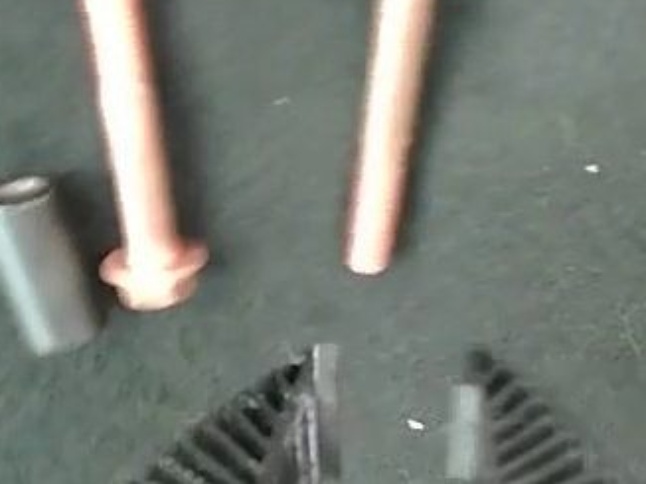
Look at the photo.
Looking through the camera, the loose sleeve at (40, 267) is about 19 cm away.
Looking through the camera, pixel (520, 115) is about 17 cm away.
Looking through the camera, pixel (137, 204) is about 18 cm away.
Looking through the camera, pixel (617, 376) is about 20 cm away.
